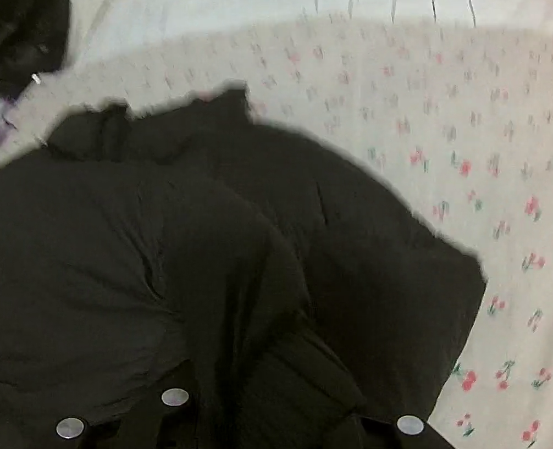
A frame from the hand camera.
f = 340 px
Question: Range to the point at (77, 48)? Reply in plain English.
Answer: From where the picture was taken, the point at (77, 48) is about 56.7 centimetres away.

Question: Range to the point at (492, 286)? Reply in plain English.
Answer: From where the picture was taken, the point at (492, 286) is about 22.0 centimetres away.

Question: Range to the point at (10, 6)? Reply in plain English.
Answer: From where the picture was taken, the point at (10, 6) is about 41.4 centimetres away.

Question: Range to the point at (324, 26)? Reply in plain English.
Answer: From where the picture was taken, the point at (324, 26) is about 39.2 centimetres away.

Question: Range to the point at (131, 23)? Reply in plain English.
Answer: From where the picture was taken, the point at (131, 23) is about 54.2 centimetres away.

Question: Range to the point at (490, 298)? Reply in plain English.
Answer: From where the picture was taken, the point at (490, 298) is about 21.7 centimetres away.

